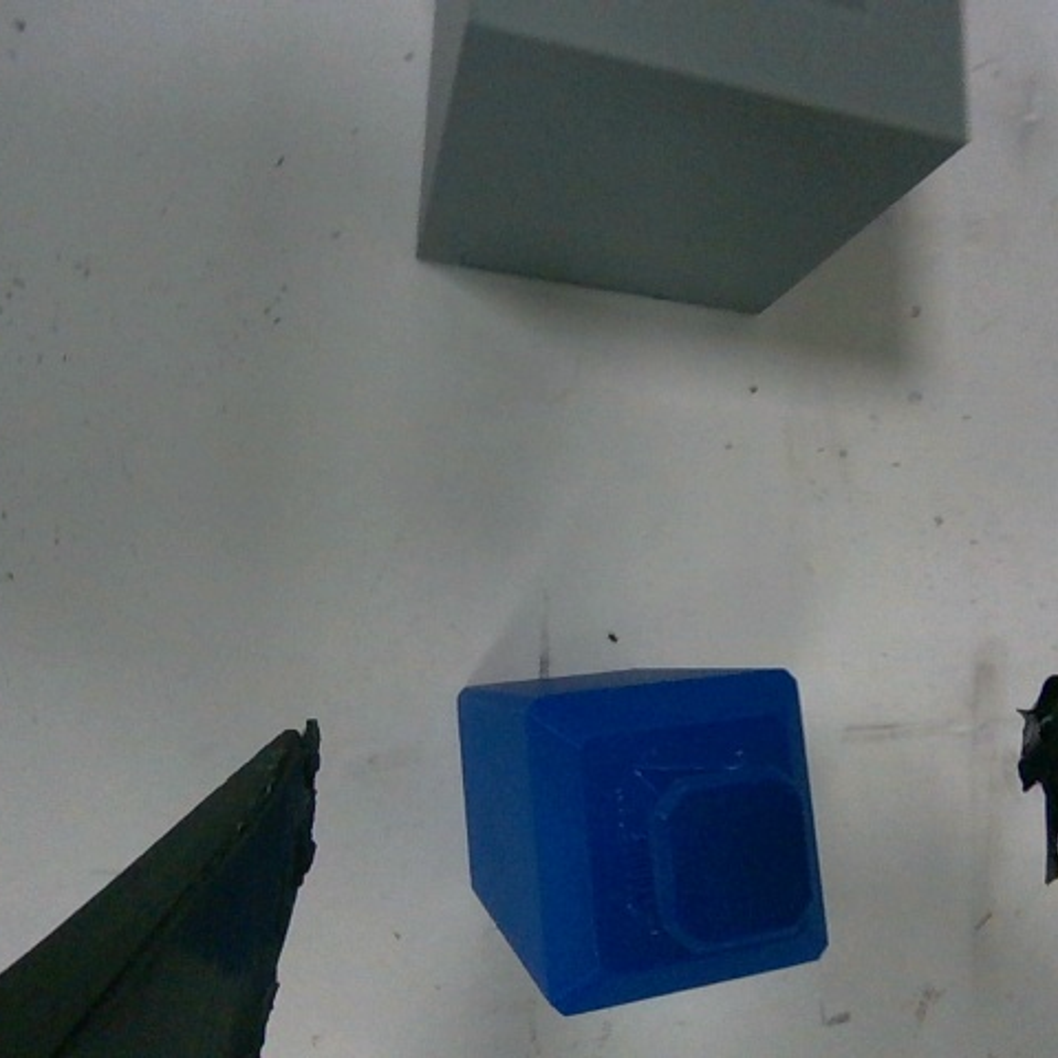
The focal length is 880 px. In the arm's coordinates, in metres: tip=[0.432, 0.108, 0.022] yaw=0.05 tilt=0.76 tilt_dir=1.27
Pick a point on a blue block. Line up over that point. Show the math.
Blue block: pixel (642, 836)
Where the gripper would land: (560, 726)
Gap right in the image ~ 0.010 m
Gap up in the image ~ -0.015 m
Image right, in the arm's axes = (cos(yaw), sin(yaw)) = (cos(0.05), sin(0.05)) = (0.999, 0.050)
Image up, in the arm's axes = (-sin(yaw), cos(yaw)) = (-0.050, 0.999)
Move = gap right * image right + gap up * image up = 0.010 * (0.999, 0.050) + (-0.015) * (-0.050, 0.999) = (0.011, -0.014) m
Target = tip + move = (0.432, 0.108) + (0.011, -0.014) = (0.443, 0.094) m
Distance to move = sqrt(0.011**2 + (-0.014)**2) = 0.018 m
Lined up before the move (within 0.02 m)? 0.018 < 0.02, so yes
